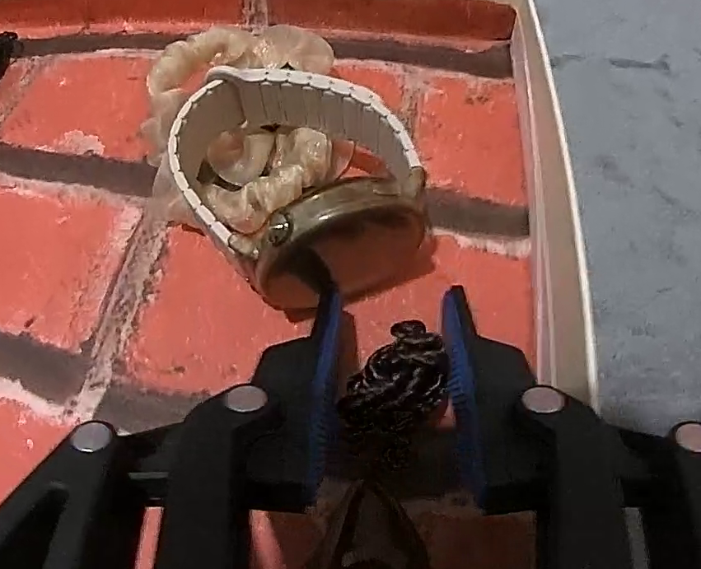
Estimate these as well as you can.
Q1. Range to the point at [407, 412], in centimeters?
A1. 11.2 cm.

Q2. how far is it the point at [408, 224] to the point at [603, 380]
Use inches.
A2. 2.9 in.

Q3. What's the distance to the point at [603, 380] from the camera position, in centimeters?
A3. 13.0 cm.

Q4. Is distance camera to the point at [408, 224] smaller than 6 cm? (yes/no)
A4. No.

